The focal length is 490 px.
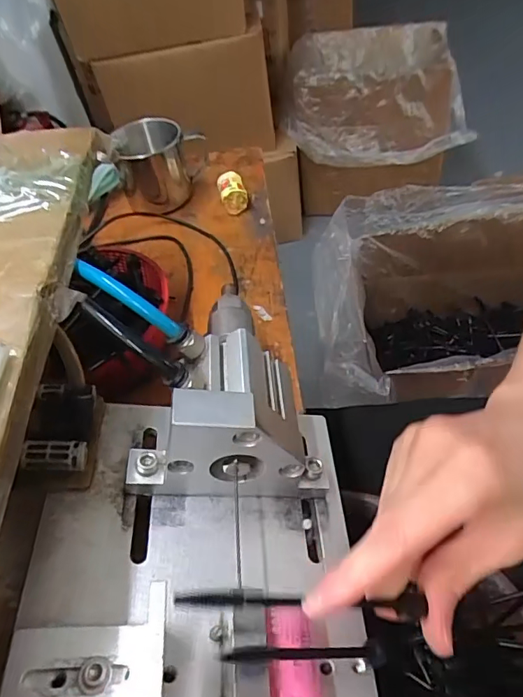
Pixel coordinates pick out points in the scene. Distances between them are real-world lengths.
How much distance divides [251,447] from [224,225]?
306 mm

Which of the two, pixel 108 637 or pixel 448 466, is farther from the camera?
pixel 108 637

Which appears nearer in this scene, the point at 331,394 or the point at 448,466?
the point at 448,466

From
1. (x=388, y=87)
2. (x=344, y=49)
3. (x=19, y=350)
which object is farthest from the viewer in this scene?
(x=344, y=49)

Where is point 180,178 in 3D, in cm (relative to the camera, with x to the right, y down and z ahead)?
(-8.4, -17.7, 50.9)

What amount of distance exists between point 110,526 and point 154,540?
0.02 metres

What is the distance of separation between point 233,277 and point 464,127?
1.30 metres

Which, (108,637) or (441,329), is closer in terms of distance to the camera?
(108,637)

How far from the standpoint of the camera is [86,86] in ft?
4.94

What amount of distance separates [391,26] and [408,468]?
1.63 metres

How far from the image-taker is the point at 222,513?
259mm

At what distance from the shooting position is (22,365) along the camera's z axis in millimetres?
197

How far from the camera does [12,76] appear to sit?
1.58 m

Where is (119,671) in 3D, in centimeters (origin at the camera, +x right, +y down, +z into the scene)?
(-5.8, 13.2, 20.0)

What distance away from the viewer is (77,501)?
247 mm

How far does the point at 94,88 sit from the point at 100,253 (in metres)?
1.28

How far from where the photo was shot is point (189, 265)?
45.0cm

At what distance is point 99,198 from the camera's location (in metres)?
0.53

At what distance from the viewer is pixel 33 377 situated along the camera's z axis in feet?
0.67

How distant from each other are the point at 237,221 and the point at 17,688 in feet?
1.30

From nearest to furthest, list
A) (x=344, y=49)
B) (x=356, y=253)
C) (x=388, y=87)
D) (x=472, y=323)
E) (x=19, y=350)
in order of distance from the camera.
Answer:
(x=19, y=350)
(x=356, y=253)
(x=472, y=323)
(x=388, y=87)
(x=344, y=49)

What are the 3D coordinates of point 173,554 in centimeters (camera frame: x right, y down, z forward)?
(-4.3, 10.1, 23.9)

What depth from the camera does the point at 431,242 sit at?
0.90 metres
